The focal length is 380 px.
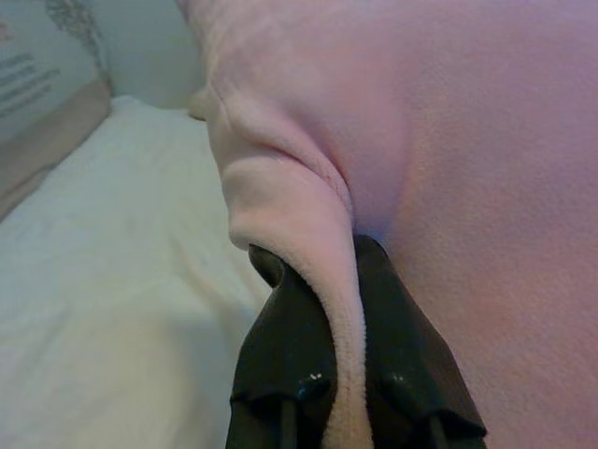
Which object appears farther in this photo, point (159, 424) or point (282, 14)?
point (159, 424)

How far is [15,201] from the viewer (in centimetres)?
58.1

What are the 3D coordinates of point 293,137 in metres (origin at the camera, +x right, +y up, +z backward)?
(-0.002, 0.021, -0.092)

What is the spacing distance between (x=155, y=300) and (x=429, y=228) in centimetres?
40.1

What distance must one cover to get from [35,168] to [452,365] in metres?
0.79

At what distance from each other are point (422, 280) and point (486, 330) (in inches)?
0.65

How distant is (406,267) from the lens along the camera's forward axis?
0.299 ft

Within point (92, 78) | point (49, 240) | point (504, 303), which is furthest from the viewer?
point (92, 78)

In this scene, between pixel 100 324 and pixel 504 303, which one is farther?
pixel 100 324

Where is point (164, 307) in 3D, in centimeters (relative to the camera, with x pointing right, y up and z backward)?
(-15.2, -8.7, -42.3)

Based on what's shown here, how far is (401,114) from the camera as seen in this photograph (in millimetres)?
92

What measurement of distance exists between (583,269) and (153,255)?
498 mm

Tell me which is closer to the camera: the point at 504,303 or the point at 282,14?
the point at 504,303

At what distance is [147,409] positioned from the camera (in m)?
0.32

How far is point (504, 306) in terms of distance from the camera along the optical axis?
80 millimetres

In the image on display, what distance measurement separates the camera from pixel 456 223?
0.09 metres

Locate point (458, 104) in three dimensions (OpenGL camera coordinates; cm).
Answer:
(3.6, 2.9, -8.9)

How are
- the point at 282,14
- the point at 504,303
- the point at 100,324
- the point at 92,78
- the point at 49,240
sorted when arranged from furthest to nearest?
1. the point at 92,78
2. the point at 49,240
3. the point at 100,324
4. the point at 282,14
5. the point at 504,303

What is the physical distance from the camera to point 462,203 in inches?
3.45

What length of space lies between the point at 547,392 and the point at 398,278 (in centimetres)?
3.6

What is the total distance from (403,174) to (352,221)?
0.02m

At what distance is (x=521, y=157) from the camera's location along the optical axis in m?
0.08

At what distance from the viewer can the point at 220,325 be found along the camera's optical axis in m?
0.41
